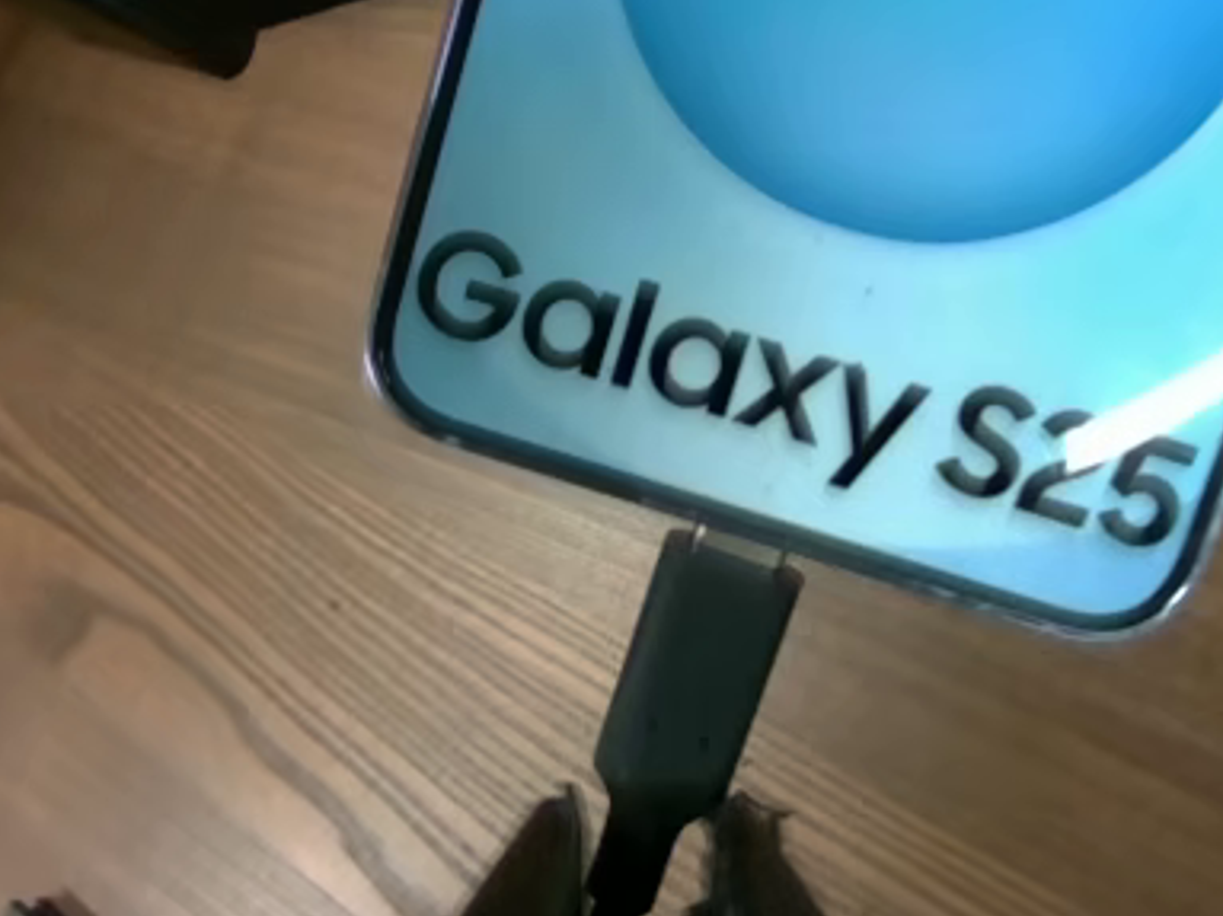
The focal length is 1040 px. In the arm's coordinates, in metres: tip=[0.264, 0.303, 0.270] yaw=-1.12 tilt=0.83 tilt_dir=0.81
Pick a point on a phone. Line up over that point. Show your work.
Phone: pixel (882, 170)
Going straight down, the gripper lands at: (645, 845)
Error right in the picture ≈ 0.028 m
Error up in the picture ≈ 0.050 m
Picture right, in the arm's axes = (cos(yaw), sin(yaw)) = (cos(-1.12), sin(-1.12)) = (0.436, -0.900)
Picture up, in the arm's axes = (-sin(yaw), cos(yaw)) = (0.900, 0.436)
Move = error right · picture right + error up · picture up = 0.028 · (0.436, -0.900) + 0.050 · (0.900, 0.436) = (0.057, -0.003) m
Target = tip + move = (0.264, 0.303) + (0.057, -0.003) = (0.321, 0.300) m
Length of the move = √(0.057² + (-0.003)²) = 0.057 m
Lined up to begin with (within 0.02 m)? 0.057 ≥ 0.02, so no
